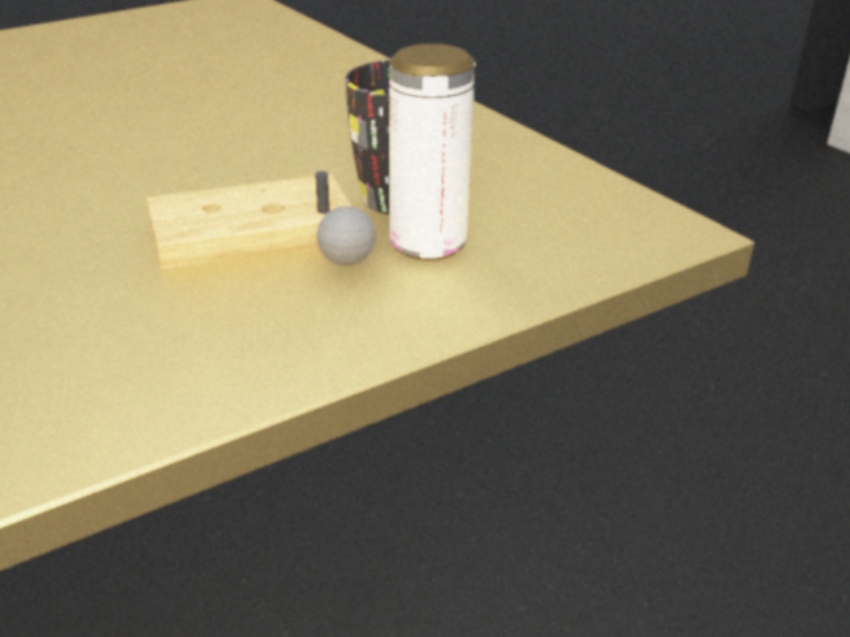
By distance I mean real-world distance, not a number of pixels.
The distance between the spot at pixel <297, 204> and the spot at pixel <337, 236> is 8 centimeters.
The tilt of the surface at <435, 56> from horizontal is 0 deg.
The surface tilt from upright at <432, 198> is 0 deg.
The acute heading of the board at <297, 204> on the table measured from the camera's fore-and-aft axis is 71 deg.
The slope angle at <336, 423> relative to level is 90 deg.
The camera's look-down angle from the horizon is 33 deg.
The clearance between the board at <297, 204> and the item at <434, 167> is 2 centimeters.
